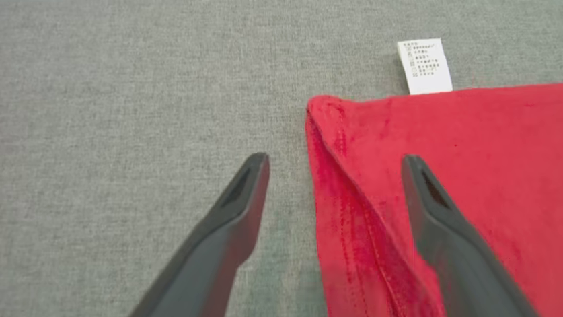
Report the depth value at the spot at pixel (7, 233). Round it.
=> 16 centimeters
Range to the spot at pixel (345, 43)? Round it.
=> 19 centimeters
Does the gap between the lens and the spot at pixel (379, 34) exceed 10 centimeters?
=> yes
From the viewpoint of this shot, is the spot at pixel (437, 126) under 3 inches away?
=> no
